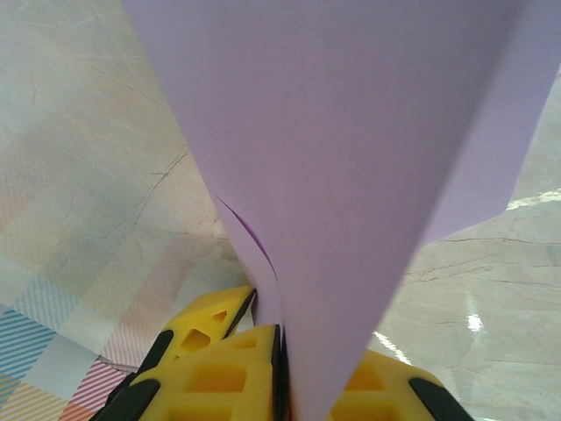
How far away does point column 236, row 328 sit from the point where this was shot, in cm? Leave out the unit.
15
camera-to-point column 214, row 237 minus camera-to-point column 521, row 119, in cm? Leave out the unit.
8
From this vantage point, how far off is point column 106, row 287, in cm? Leave out the unit.
28
How far apart are point column 197, row 313 and point column 236, row 328 in real space, point to point, in cm? Leave out the unit.
2
Guess how far point column 197, row 313 is from the lens. Report lengths in cm. Leave out the unit.
15
What distance is point column 486, row 56 from the camera at, in cm? Leave out the unit.
7
Quick one: depth of point column 43, row 132, in cm? Leave out the unit.
14
need distance point column 43, row 132 to point column 486, row 56
Report lengths in cm. Leave out the unit.
16
